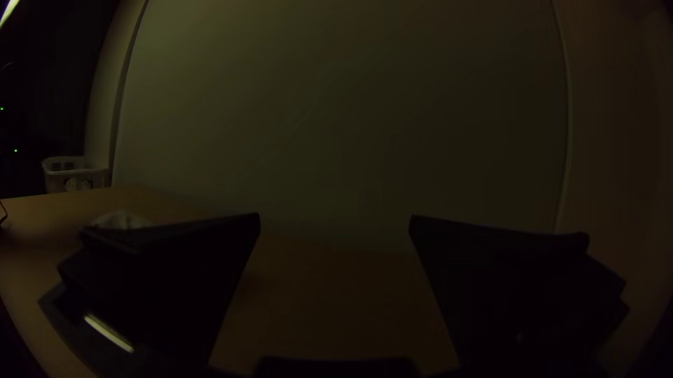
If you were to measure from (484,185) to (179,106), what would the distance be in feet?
3.165

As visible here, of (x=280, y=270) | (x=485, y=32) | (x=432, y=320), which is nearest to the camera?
(x=432, y=320)

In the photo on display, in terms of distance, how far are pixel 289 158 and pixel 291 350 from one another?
1.541ft

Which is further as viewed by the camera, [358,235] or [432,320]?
[358,235]

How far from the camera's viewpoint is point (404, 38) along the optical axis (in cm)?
53.9

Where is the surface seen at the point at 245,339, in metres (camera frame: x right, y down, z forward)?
(-0.106, 0.213, 0.210)

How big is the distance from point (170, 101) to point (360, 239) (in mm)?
793

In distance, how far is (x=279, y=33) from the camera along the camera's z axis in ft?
2.008

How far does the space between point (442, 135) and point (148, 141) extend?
101.4 cm

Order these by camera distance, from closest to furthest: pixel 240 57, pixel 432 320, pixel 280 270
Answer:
pixel 432 320
pixel 280 270
pixel 240 57

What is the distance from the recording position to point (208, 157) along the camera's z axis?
67.3 centimetres

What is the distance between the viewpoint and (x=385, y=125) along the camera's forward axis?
56.4 centimetres

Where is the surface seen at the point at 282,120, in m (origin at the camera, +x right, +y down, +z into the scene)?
(-0.137, -0.103, 0.618)

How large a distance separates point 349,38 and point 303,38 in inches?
5.07

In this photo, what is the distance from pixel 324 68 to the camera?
1.928ft

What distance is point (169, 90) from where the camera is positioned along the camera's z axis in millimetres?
708

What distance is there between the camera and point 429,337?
9.56 inches

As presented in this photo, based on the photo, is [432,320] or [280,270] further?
[280,270]

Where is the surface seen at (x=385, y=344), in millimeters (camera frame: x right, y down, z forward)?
(65, 236, 236)

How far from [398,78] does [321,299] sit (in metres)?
0.504

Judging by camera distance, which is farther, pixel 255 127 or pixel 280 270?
pixel 255 127

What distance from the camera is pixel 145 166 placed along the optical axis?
0.745m

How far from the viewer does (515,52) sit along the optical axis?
47.7 centimetres
